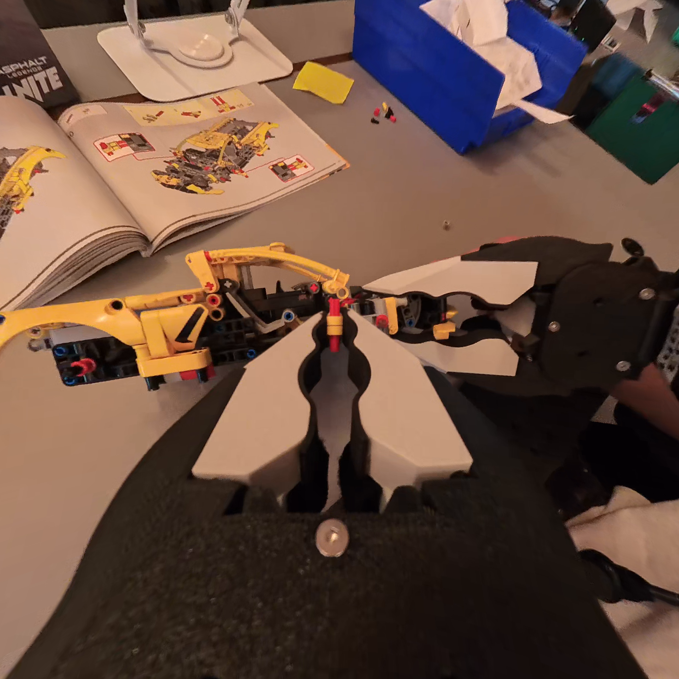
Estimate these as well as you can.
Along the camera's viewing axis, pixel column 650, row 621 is 19 cm out.
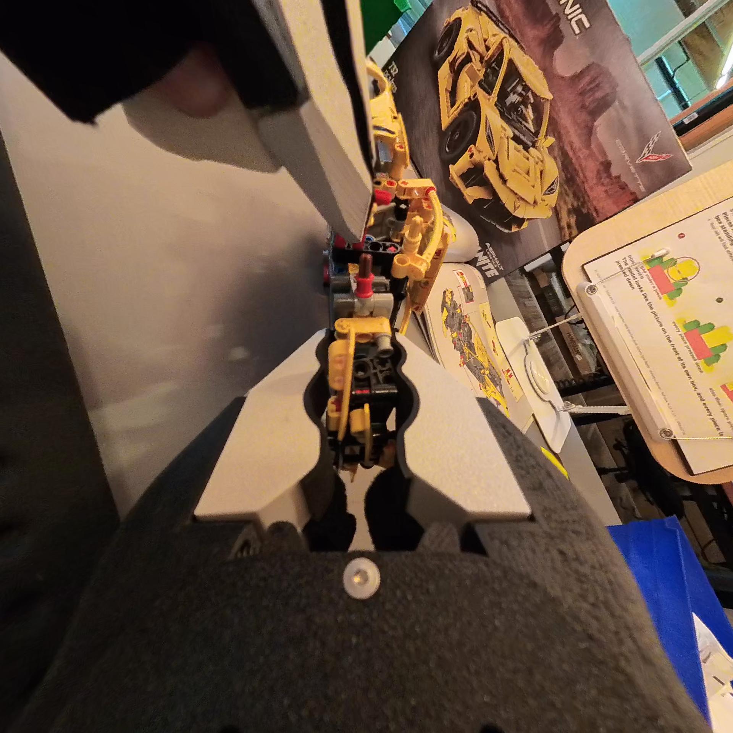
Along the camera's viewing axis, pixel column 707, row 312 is 36 cm out.
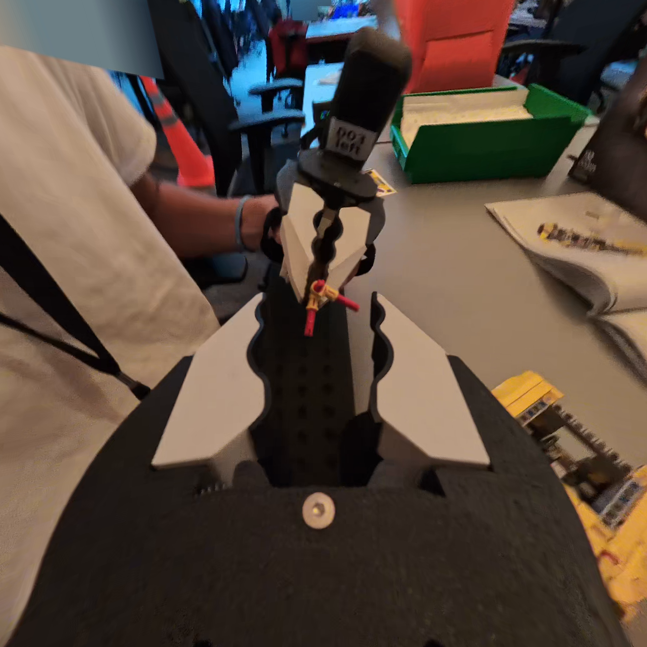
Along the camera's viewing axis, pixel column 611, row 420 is 24 cm out.
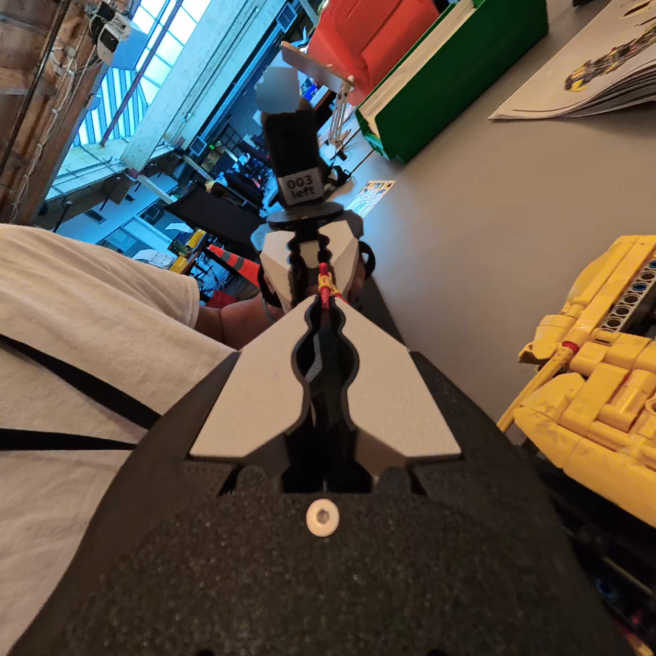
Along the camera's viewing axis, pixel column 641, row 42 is 28 cm out.
